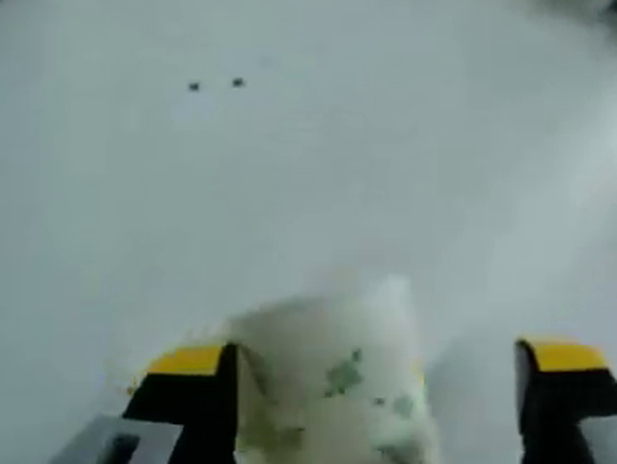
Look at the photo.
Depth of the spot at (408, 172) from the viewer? Roughly 8.7 inches
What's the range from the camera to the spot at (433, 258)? Roughly 7.7 inches
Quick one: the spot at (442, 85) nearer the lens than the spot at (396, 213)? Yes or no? No
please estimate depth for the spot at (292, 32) Roughly 11.0 inches
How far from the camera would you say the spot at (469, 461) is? Roughly 5.8 inches
